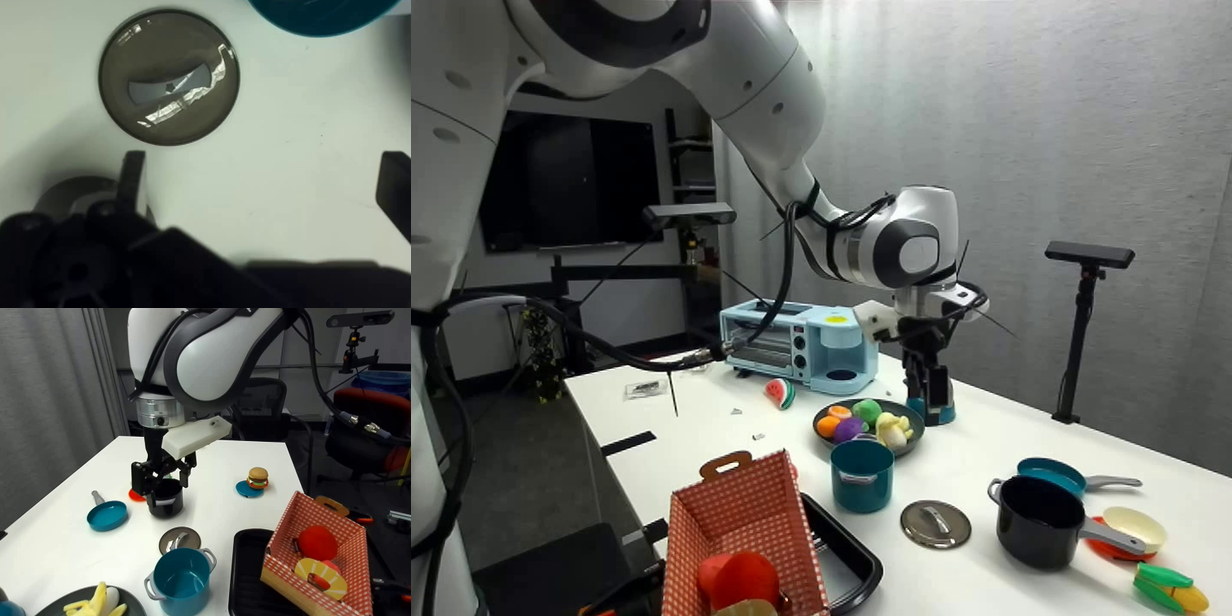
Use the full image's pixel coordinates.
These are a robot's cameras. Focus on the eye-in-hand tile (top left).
<question>Determine whether the lid at (168, 77) is wider than 50 mm. Answer yes or no.</question>
<answer>yes</answer>
